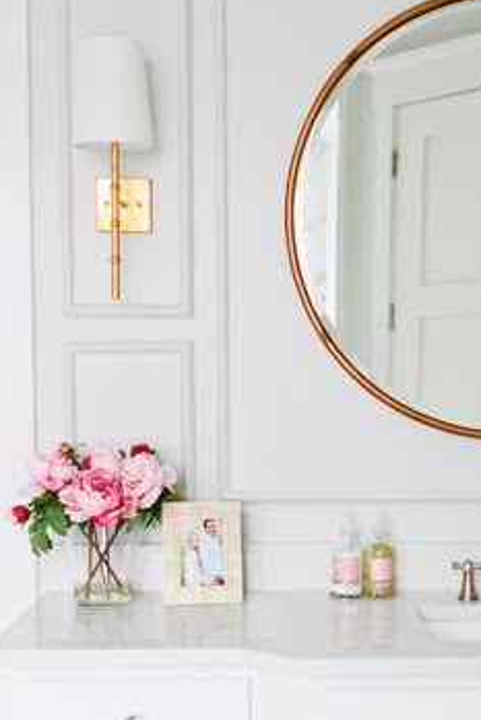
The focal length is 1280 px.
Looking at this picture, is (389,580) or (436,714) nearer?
(436,714)

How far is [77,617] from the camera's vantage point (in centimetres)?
229

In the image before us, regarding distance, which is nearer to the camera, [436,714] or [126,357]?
[436,714]

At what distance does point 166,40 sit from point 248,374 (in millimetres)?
671

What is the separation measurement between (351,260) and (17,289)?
0.66 meters

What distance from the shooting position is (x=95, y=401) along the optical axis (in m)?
2.58

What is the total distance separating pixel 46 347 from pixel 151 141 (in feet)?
1.50

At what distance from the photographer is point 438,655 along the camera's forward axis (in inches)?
77.0

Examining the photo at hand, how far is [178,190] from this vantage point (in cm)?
258

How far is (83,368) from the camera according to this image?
2.59 meters

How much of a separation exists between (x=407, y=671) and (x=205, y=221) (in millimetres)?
1041

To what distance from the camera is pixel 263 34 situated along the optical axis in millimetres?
2570

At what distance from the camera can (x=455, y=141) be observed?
254cm

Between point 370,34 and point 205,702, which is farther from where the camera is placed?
point 370,34

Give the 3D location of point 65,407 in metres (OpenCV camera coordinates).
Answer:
(-0.35, 0.10, 2.58)

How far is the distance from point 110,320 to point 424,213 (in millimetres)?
658

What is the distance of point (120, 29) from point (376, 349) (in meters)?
0.80

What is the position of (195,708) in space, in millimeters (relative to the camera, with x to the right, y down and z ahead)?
(-74, 558, 2017)

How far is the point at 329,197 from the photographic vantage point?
2.55 meters

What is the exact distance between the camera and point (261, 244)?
2571mm

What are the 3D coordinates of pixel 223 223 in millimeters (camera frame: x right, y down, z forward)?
(-31, -267, 2571)
